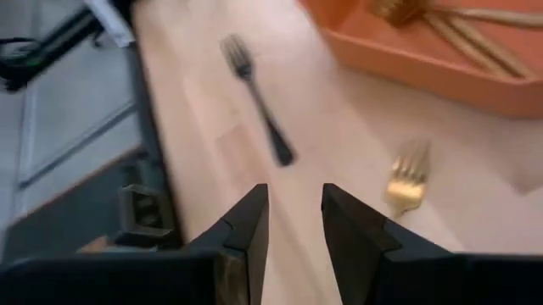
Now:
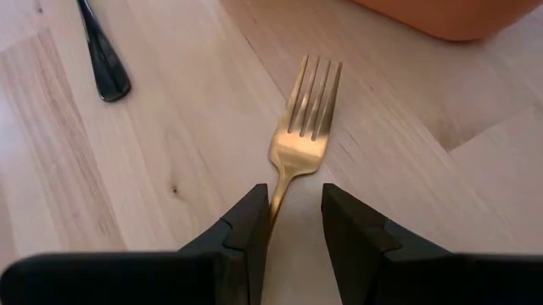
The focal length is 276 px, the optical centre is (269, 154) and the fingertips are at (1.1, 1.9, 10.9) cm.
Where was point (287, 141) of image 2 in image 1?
[395, 188]
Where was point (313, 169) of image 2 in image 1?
[415, 206]
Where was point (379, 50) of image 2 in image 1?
[460, 127]
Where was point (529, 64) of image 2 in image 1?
out of view
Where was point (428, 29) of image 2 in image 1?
[494, 112]
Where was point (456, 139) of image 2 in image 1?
[530, 185]
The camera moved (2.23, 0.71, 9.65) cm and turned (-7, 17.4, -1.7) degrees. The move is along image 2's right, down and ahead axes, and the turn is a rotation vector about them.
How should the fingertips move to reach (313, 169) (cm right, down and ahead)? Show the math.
In image 1: (415, 206)
Lens distortion: small
Without the rotation = (415, 206) rotated by (7, -17.4, 1.7) degrees = (318, 171)
Parallax in x = 318 - 313 = 5 px, too small to triangulate
Depth ~ 11.8 cm
Right of the camera = (x - centre x) * depth / focal length = (313 - 269) * 11.8 / 276 = 1.9 cm
Down from the camera = (y - centre y) * depth / focal length = (169 - 154) * 11.8 / 276 = 0.6 cm
From the fingertips = (right, down, depth) - fingertips = (1.9, 0.6, 11.8) - (1.1, 1.9, 10.9) = (0.8, -1.3, 0.9) cm
Between the fingers? maybe
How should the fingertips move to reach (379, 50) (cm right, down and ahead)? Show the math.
In image 1: (460, 127)
Lens distortion: small
Without the rotation = (460, 127) rotated by (7, -17.4, 1.7) degrees = (358, 102)
Parallax in y = 102 - 50 = 52 px
Pixels from centre = 102 - 154 = -52 px
Depth = (focal length * move down - pixels from centre * move ahead) / parallax = (276 * 0.71 - (-52) * 9.65) / 52 = (195.96 - (-501.8)) / 52 = 697.76 / 52 = 13.4 cm
Right of the camera = (x - centre x) * depth / focal length = (379 - 269) * 13.4 / 276 = 5.3 cm
Down from the camera = (y - centre y) * depth / focal length = (50 - 154) * 13.4 / 276 = -5.0 cm
From the fingertips = (right, down, depth) - fingertips = (5.3, -5.0, 13.4) - (1.1, 1.9, 10.9) = (4.2, -6.9, 2.5) cm
Between the fingers? no
